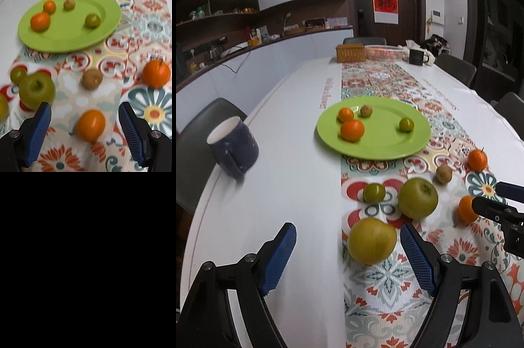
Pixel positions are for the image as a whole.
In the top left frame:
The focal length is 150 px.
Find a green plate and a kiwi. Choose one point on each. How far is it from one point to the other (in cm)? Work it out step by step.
Green plate: at (58, 41), depth ≈ 26.2 cm
Kiwi: at (92, 79), depth ≈ 19.3 cm
Gap in the image plane ≈ 8.3 cm
Depth gap = 26.2 − 19.3 = 6.9 cm
Total distance = √(gap in the image plane² + depth gap²) = √(8.3² + 6.9²) = 10.8 cm
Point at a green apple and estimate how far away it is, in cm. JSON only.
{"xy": [37, 90], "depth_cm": 17.0}
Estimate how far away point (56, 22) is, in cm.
30.9
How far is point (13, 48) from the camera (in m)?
0.284
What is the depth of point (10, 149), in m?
0.061
